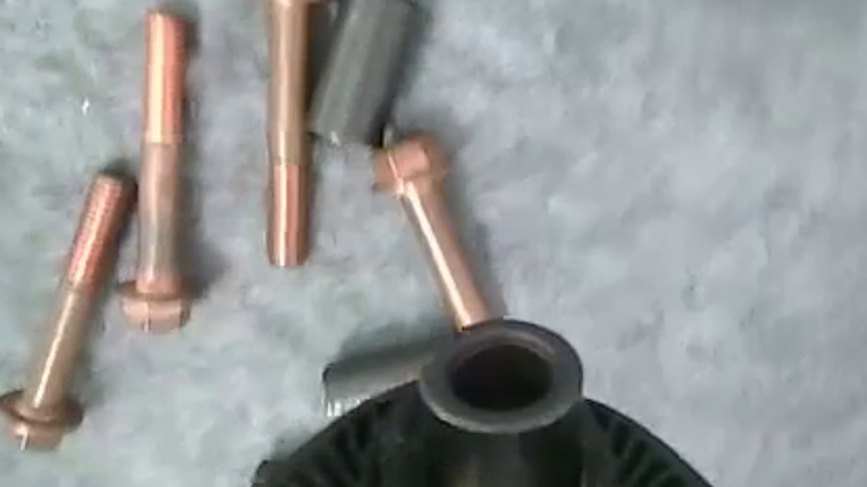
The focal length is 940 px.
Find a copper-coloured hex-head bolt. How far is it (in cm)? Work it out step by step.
Pixel: (42, 410)
Edge pixels: (23, 445), (133, 194)
Size in pixels = √((133 - 23)² + (445 - 194)²) = 274 px
True size ≈ 6.9 cm
Depth = focal length × true size / size in pixels = 940 × 6.9 / 274 = 23.7 cm
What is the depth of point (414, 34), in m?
0.220
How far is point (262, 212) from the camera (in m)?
0.234
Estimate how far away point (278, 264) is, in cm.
23.1
